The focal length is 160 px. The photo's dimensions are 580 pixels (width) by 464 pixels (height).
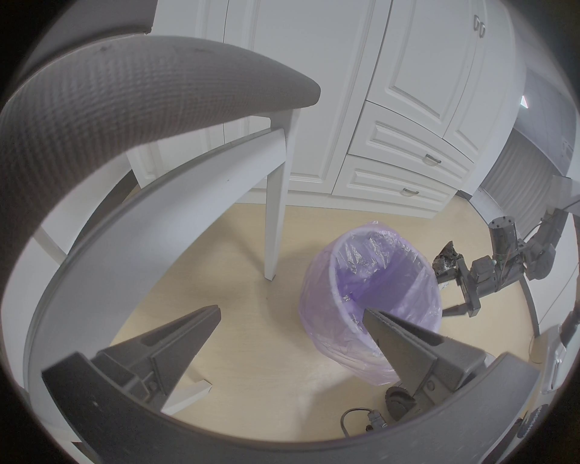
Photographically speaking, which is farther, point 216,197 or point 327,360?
point 327,360

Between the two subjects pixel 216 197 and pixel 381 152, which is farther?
pixel 381 152

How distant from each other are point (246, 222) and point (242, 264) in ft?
0.576

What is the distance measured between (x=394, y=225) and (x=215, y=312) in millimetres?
842

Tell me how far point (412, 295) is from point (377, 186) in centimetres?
51.1

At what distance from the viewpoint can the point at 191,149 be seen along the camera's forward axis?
1.378ft

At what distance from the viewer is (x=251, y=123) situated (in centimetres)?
39.1

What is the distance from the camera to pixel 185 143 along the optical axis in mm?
400

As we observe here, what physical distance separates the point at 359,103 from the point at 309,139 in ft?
0.622

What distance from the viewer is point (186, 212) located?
7.7cm

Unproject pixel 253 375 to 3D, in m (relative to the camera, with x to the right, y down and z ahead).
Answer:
(-0.082, 0.327, 0.275)

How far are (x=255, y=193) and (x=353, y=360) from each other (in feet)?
1.923

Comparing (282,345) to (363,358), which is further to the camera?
(282,345)

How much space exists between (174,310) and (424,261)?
59.4 cm

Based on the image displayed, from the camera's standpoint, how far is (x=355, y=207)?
2.276ft

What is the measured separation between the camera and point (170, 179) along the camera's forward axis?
2.57 inches

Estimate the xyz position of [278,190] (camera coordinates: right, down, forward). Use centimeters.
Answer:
(-1.6, -5.9, 21.2)

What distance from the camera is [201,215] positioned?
89 mm

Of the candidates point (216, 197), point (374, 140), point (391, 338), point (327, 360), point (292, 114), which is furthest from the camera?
point (374, 140)

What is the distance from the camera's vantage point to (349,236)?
239mm

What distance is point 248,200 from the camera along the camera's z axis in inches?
24.47

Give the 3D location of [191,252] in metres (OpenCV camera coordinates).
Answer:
(-0.318, 0.062, 0.456)

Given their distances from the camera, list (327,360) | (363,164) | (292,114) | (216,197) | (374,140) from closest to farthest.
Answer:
(216,197)
(292,114)
(327,360)
(374,140)
(363,164)
